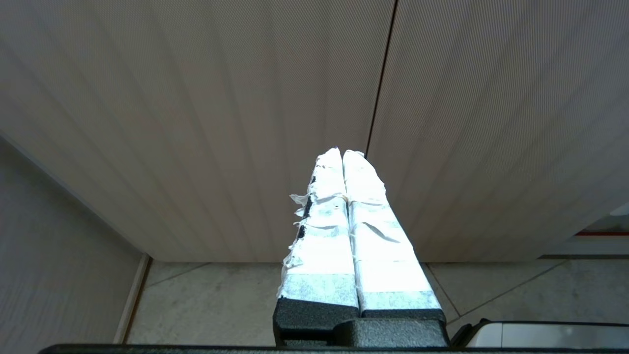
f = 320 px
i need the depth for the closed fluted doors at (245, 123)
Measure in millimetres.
roughly 342 millimetres

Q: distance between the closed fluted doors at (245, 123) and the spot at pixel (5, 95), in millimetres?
roughly 238 millimetres

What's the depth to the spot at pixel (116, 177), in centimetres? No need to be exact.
roughly 43 centimetres

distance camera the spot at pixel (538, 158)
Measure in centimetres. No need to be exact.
roughly 39 centimetres

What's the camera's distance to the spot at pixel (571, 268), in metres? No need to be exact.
roughly 0.75 metres

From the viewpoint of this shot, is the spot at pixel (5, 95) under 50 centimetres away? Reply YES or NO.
YES

